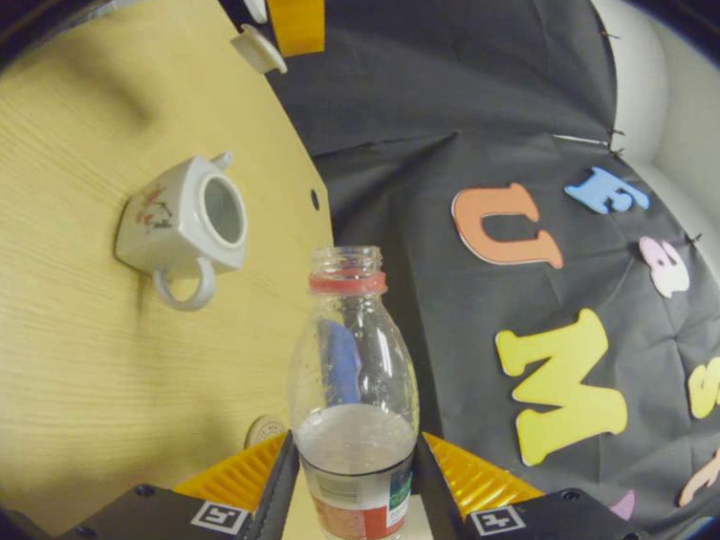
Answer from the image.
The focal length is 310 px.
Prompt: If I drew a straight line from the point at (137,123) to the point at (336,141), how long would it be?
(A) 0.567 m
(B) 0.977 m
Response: (B)

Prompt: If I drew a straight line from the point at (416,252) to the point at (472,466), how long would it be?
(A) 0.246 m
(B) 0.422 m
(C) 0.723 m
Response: (C)

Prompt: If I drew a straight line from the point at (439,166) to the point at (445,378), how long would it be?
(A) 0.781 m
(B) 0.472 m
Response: (A)

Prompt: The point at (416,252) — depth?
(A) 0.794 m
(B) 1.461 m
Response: (A)

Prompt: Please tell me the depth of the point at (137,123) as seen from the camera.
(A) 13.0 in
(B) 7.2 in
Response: (B)

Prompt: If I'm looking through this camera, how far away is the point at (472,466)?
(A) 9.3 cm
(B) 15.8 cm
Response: (A)

